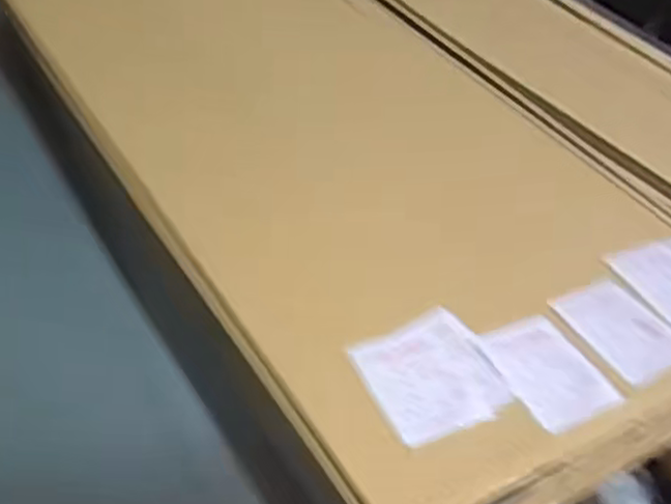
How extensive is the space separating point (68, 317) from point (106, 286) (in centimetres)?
4.3

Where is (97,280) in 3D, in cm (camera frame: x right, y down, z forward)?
(-20.8, 3.0, 62.7)

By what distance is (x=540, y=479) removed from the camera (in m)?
0.49

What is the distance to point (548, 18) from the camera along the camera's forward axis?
1.12m

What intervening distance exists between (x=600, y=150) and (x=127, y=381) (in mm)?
570

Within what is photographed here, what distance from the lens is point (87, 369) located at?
0.61 meters

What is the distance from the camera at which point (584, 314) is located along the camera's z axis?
62.3cm

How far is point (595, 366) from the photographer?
0.56 metres

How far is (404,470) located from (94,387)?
0.956 feet

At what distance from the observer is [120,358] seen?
2.052ft

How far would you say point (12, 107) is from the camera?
904 millimetres

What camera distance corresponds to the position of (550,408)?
0.52m

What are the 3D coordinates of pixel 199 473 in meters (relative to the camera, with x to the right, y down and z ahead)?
(-0.128, 0.208, 0.630)

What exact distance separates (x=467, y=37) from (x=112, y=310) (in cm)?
81.9

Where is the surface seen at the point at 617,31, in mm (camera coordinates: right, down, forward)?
(396, -294, 1053)

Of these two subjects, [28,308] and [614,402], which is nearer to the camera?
[614,402]

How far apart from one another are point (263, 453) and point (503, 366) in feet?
0.71

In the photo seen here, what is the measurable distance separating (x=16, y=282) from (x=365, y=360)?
0.29 m

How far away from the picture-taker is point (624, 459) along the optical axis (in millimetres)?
558
